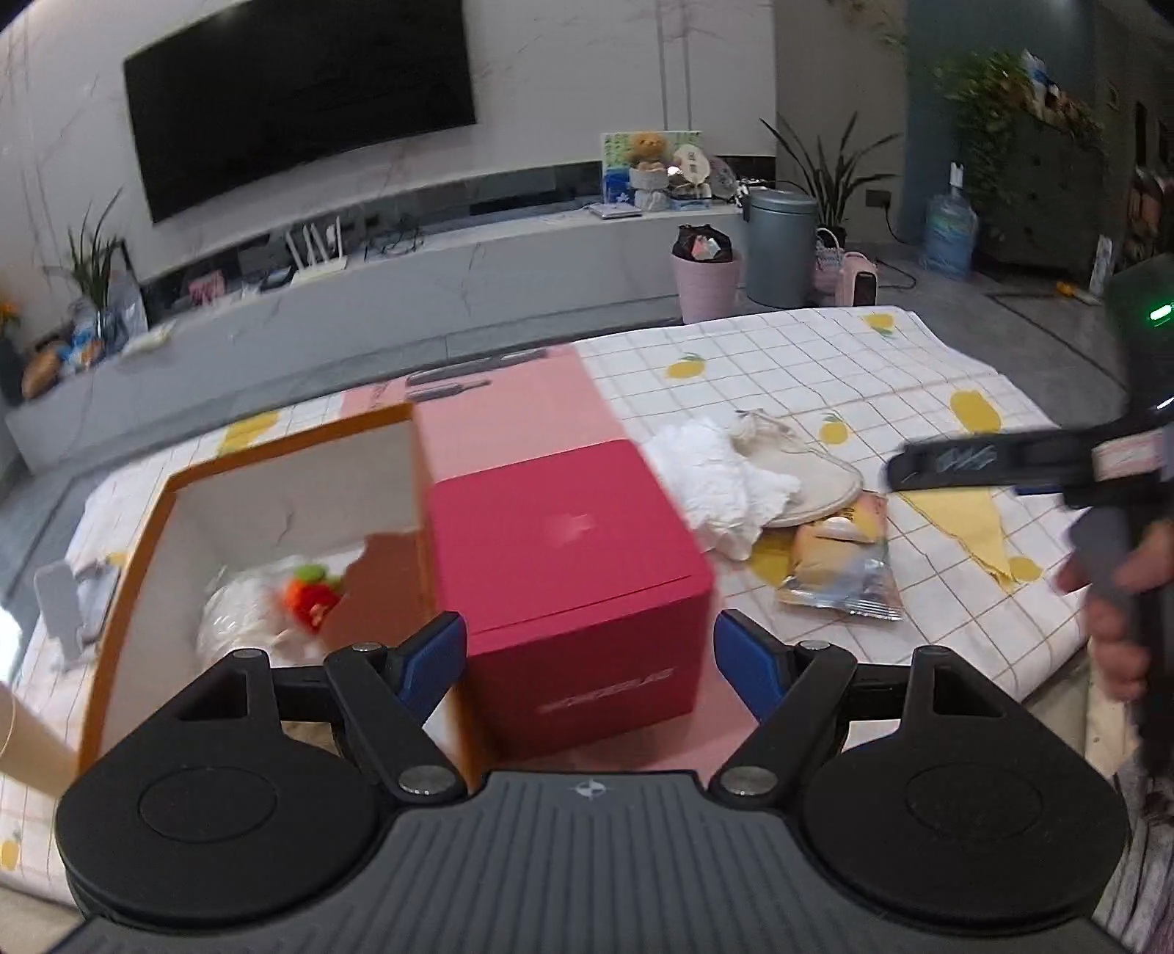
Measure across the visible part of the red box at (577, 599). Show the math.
Physical span ≈ 15.5 cm
Edge pixels: (540, 458), (614, 734)
Apparent span = √((614 − 540)² + (734 − 458)²) = 286 px
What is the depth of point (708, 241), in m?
1.432
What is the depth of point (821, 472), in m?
0.421
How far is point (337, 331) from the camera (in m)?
1.594
